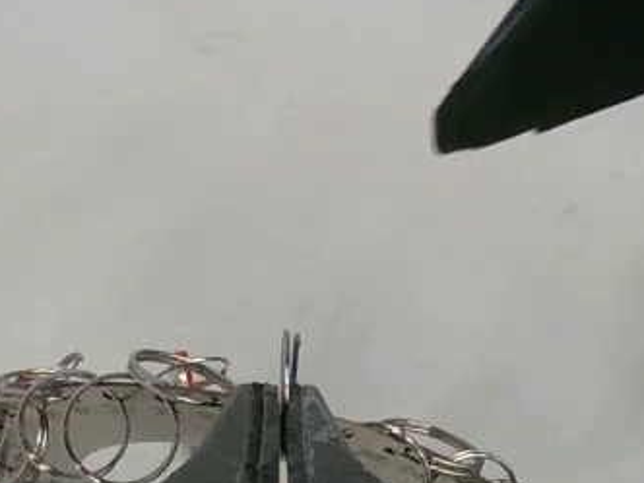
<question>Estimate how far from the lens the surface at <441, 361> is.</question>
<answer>The camera is 46.1 centimeters from the surface at <441, 361>.</answer>
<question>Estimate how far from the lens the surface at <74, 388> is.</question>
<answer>The camera is 16.3 centimeters from the surface at <74, 388>.</answer>
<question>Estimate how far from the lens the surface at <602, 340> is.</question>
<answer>The camera is 49.9 centimeters from the surface at <602, 340>.</answer>
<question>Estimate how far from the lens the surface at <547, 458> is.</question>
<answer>The camera is 43.9 centimeters from the surface at <547, 458>.</answer>
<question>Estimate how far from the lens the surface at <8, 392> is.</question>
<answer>The camera is 16.8 centimeters from the surface at <8, 392>.</answer>
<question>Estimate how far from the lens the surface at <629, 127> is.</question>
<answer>The camera is 63.4 centimeters from the surface at <629, 127>.</answer>
